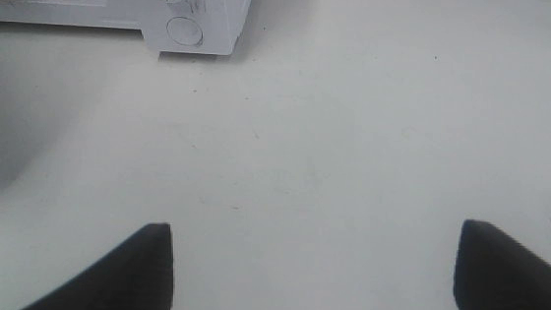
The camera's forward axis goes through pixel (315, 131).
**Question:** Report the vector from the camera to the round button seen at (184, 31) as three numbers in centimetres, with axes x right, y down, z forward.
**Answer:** (-13.4, -10.2, 50.7)

